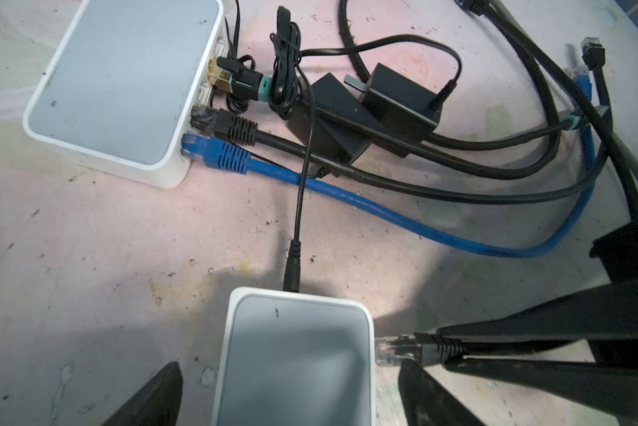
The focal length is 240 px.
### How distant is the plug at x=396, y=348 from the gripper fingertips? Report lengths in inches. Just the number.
2.3

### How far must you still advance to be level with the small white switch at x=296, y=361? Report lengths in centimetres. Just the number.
0.8

